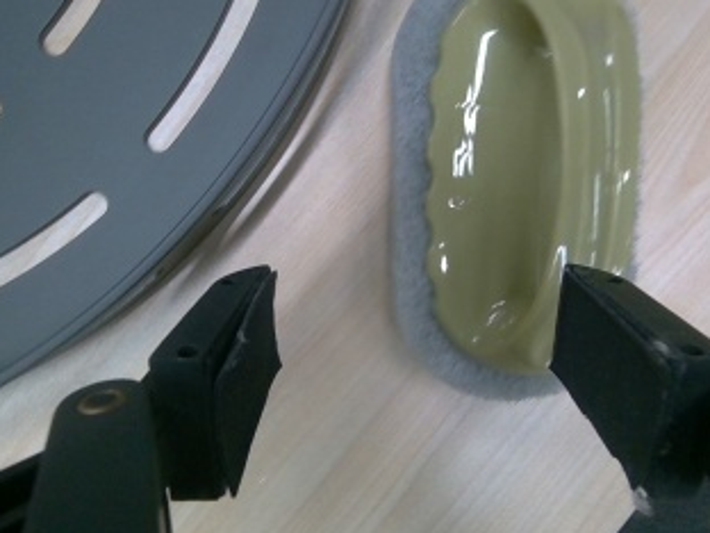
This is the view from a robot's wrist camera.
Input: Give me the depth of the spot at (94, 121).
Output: About 6.0 inches
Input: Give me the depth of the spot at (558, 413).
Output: About 7.2 inches
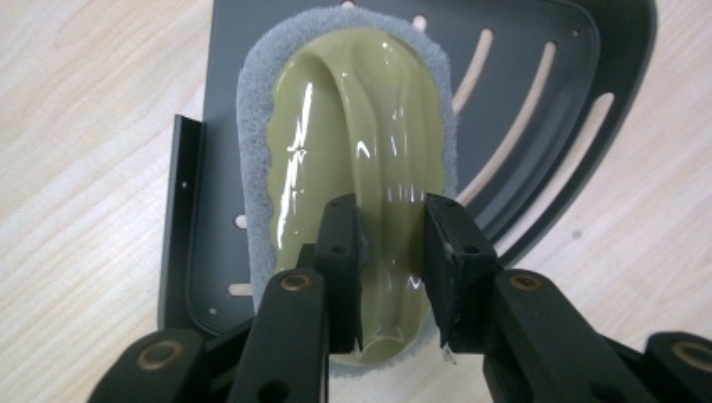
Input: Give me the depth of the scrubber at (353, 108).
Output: About 3.7 inches
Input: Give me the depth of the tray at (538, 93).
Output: About 8.6 inches
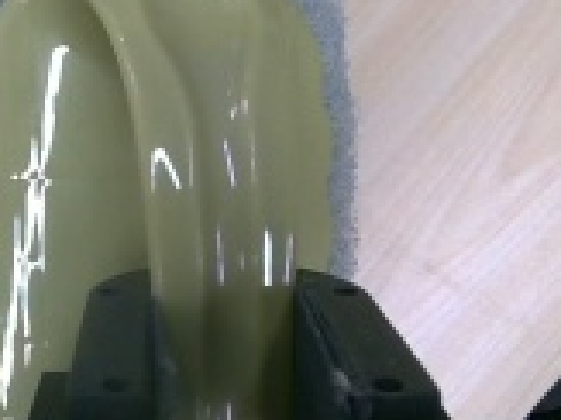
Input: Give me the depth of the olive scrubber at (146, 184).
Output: About 3.7 inches
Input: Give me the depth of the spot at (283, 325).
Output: About 4.1 inches
